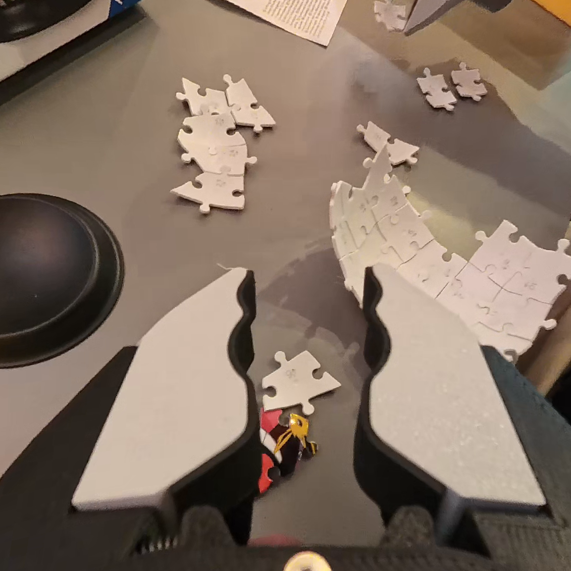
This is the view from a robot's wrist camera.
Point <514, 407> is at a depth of 7.3 centimetres.
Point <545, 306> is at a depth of 19.9 centimetres.
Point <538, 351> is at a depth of 25.9 centimetres.
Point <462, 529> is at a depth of 5.8 centimetres.
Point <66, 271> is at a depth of 19.4 centimetres.
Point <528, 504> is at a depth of 5.7 centimetres.
